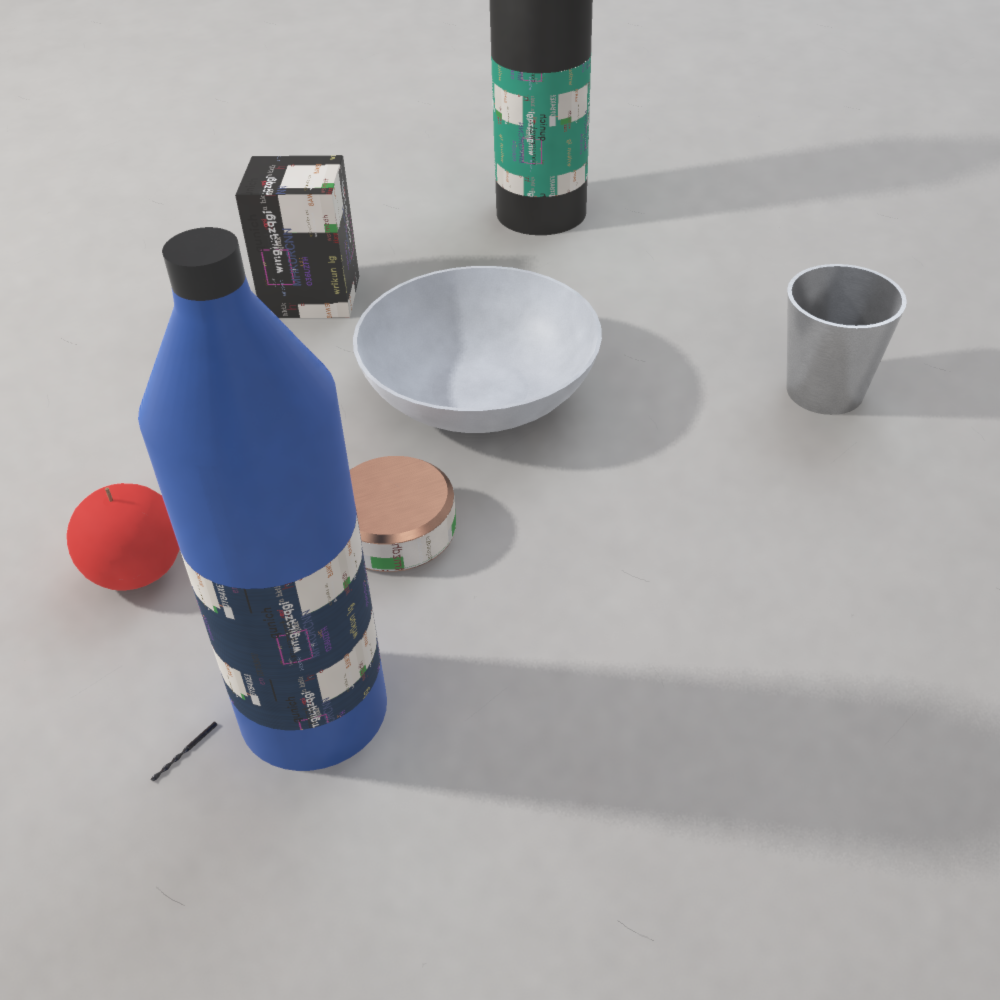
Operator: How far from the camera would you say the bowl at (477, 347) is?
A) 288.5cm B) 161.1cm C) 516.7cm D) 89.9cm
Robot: D
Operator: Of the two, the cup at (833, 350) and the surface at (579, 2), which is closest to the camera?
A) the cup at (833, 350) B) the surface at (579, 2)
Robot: A
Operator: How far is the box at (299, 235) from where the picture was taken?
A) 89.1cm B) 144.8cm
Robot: A
